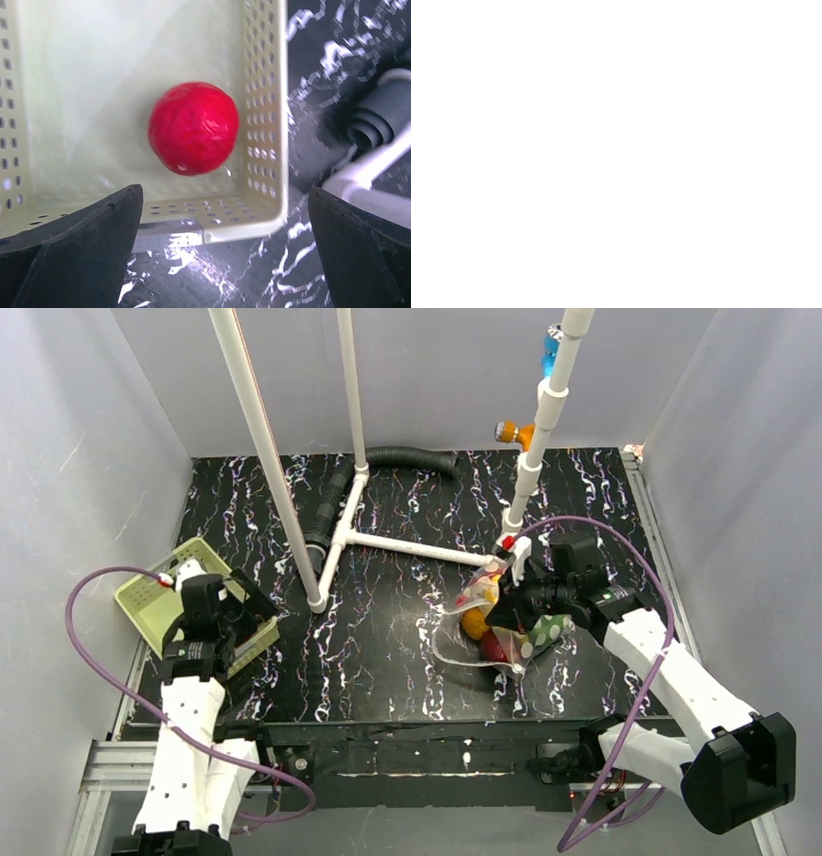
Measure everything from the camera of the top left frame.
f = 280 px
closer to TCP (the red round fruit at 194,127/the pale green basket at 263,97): The red round fruit.
